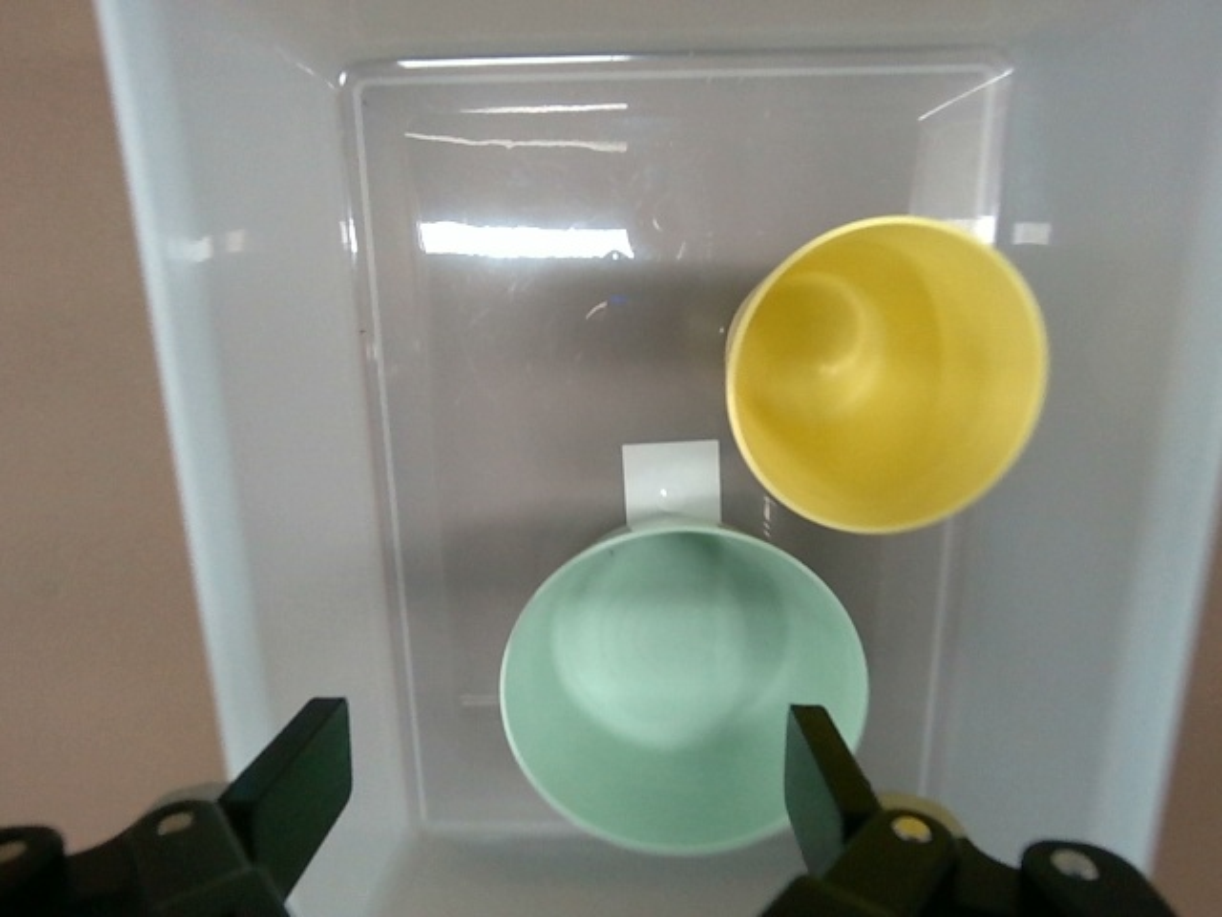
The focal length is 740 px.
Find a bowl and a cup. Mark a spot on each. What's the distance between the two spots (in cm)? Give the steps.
Bowl: at (678, 690), depth ~ 29.4 cm
Cup: at (886, 373), depth ~ 24.7 cm
Difference across the image ~ 13.7 cm
Depth difference = 29.4 - 24.7 = 4.7 cm
Straight-line distance = sqrt(difference across the image**2 + depth difference**2) = sqrt(13.7**2 + 4.7**2) = 14.5 cm
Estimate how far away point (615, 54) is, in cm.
23.9
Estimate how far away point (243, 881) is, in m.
0.086
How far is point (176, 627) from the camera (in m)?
0.293
